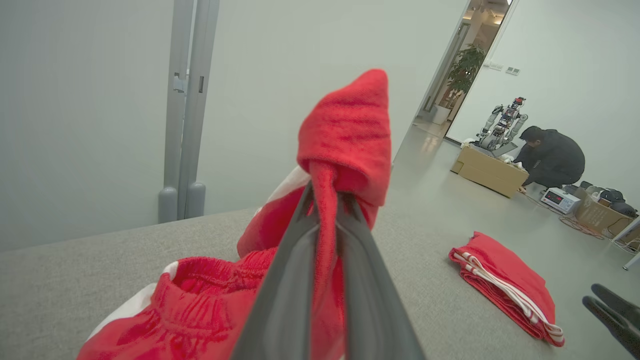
> 0.7 meters wide hole, the cardboard box seen at (478, 168) pass or not
yes
> How far away from the viewer does the garment seen at (494, 270) sit? Measure in m. Use a full sentence.
The camera's distance to the garment seen at (494, 270) comes out to 0.38 meters.
> What is the distance between the camera and the cardboard box seen at (478, 168)? Measure in m. Use a full sentence.
The estimated depth of the cardboard box seen at (478, 168) from the camera is 2.32 meters.
